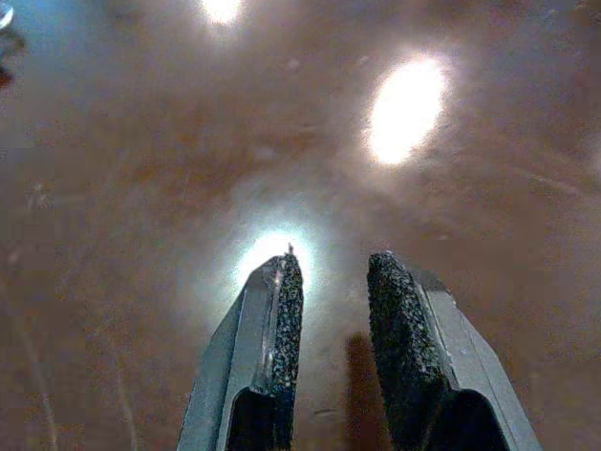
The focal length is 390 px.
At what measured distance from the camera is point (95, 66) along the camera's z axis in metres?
0.198

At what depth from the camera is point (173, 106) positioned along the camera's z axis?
0.607 feet

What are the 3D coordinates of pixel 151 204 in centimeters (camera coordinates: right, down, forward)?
(-5.6, -0.8, 14.6)

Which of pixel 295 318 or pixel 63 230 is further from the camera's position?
pixel 63 230

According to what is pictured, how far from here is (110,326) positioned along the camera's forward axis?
115 millimetres

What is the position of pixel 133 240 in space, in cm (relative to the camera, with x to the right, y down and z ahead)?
(-5.8, 0.5, 13.5)

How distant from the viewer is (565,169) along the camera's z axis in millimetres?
186

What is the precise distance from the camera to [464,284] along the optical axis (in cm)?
13.7

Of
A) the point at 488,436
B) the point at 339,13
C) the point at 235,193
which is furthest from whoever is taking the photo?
the point at 339,13

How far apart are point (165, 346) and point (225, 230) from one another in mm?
45

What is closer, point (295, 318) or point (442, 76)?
point (295, 318)

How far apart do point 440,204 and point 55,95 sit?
0.181 meters

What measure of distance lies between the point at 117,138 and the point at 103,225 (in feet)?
0.159

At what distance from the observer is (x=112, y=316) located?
11.7cm

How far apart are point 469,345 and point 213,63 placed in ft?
0.644

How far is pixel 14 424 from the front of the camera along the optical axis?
0.098m

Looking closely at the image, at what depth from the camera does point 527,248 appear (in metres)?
0.151

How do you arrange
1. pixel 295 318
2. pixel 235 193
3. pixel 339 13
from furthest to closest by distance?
1. pixel 339 13
2. pixel 235 193
3. pixel 295 318

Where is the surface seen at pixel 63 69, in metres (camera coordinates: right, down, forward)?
(-0.119, -0.079, 0.193)

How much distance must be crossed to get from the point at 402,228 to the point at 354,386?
6.4cm

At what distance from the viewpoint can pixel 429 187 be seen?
16.8cm

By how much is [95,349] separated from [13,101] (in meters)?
0.132
